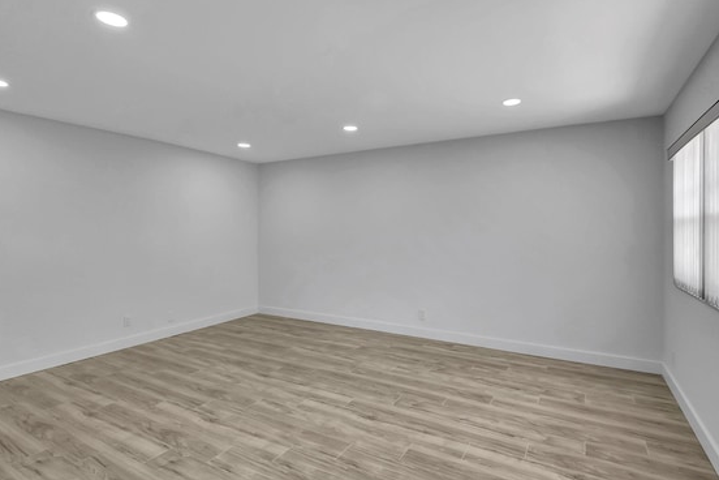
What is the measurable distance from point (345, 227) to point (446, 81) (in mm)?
2963

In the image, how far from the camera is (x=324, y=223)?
5.46m

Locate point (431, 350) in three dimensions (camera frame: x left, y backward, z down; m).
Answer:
(-0.85, -4.21, 1.27)

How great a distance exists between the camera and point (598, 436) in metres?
2.43

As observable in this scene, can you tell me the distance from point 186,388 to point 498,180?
3.82 meters

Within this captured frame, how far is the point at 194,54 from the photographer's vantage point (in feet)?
7.26

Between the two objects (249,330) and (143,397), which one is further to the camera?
(249,330)

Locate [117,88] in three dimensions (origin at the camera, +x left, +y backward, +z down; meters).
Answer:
(1.86, -2.79, -1.18)

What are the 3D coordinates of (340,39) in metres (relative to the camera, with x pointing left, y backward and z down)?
(0.11, -2.02, -1.14)

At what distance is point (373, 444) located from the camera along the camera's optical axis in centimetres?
237

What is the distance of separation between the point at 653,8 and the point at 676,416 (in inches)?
109

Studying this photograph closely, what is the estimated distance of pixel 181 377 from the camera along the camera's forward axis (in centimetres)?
347

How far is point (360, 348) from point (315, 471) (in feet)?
7.24

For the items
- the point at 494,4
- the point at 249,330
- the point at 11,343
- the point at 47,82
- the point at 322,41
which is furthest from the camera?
the point at 249,330

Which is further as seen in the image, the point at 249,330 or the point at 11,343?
the point at 249,330

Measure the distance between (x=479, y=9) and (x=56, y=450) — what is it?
139 inches

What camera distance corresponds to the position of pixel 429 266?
4.61 metres

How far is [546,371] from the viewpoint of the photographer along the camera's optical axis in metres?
3.55

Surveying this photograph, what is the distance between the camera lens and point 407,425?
2593 mm

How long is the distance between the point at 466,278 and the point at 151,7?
3.85 m

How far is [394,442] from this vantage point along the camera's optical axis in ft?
7.81

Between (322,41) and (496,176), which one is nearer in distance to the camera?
(322,41)

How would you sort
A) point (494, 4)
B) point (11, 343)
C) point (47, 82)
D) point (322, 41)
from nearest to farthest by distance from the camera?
point (494, 4) → point (322, 41) → point (47, 82) → point (11, 343)
